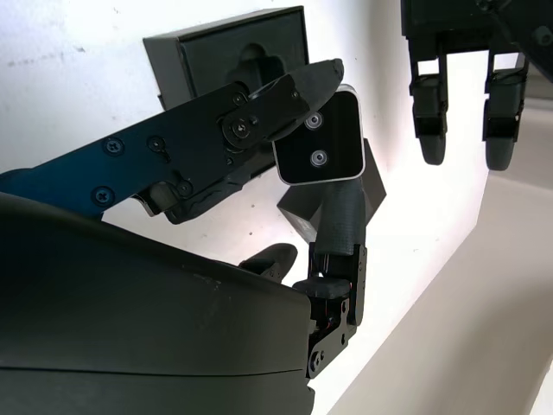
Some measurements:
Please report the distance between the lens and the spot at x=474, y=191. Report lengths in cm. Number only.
78.0

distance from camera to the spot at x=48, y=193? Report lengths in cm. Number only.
6.3

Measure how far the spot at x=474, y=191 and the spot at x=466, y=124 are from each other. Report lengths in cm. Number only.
26.3

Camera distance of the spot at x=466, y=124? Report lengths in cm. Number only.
57.7

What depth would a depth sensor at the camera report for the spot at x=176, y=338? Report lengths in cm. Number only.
6.3

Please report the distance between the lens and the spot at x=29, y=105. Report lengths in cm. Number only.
15.8

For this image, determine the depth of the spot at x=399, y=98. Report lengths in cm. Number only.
39.1

